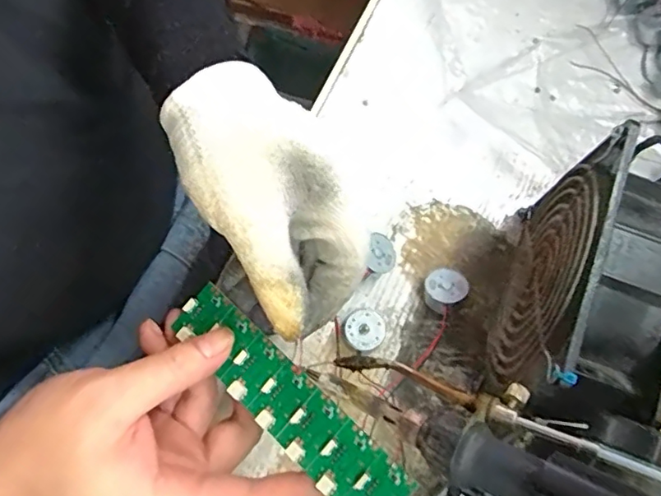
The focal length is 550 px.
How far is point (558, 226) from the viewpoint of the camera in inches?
10.40

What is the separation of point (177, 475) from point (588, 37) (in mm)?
362

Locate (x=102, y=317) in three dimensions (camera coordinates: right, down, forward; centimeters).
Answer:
(-17.1, 5.2, 41.1)

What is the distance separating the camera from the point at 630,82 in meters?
0.363

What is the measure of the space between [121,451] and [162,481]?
2.1 cm

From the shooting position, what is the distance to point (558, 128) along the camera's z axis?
0.351m

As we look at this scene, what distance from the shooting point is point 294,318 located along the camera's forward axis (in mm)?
252

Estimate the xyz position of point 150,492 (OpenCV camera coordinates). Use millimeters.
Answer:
(-74, 101, 227)

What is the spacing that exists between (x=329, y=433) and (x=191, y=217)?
0.250 metres

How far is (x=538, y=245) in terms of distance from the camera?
28.3 cm

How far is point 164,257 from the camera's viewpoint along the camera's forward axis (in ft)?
1.416

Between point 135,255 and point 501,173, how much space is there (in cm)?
27.3

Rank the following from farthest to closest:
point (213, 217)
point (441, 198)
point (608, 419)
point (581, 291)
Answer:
point (441, 198), point (213, 217), point (581, 291), point (608, 419)

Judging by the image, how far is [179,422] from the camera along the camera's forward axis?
27.2cm

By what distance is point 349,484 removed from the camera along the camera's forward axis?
238 millimetres

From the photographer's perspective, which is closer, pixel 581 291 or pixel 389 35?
pixel 581 291

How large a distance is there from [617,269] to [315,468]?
0.495ft

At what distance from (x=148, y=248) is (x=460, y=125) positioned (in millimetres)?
251

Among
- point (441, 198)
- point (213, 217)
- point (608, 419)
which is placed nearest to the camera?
point (608, 419)

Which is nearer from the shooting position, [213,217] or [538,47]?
[213,217]

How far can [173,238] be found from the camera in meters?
0.436

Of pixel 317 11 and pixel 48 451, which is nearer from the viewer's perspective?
pixel 48 451

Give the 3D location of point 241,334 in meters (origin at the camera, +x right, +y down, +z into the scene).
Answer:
(-0.044, 0.042, 0.269)
